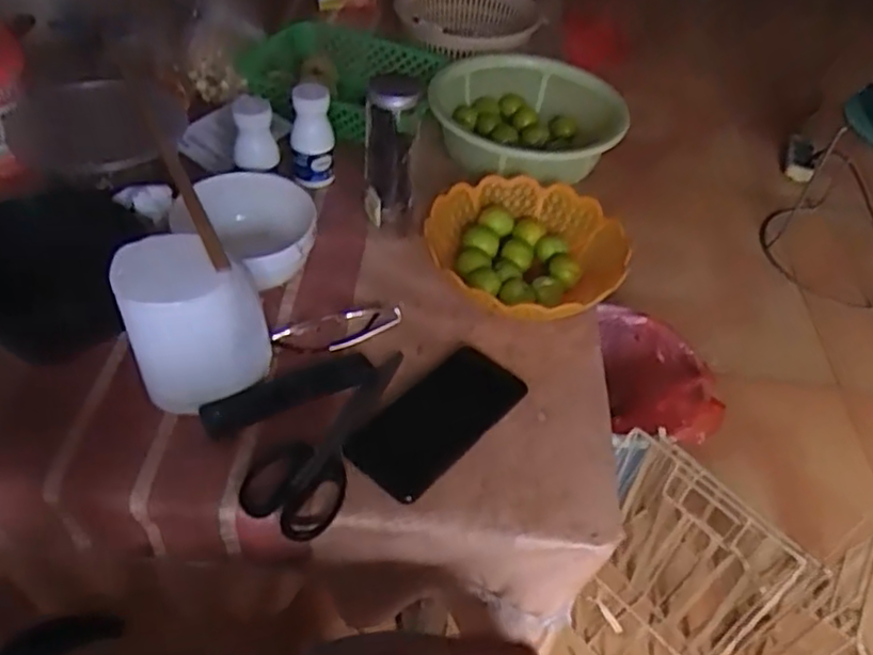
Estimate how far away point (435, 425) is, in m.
0.611
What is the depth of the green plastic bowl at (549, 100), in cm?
90.0
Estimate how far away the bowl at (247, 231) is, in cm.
72.3
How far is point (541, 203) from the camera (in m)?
0.714
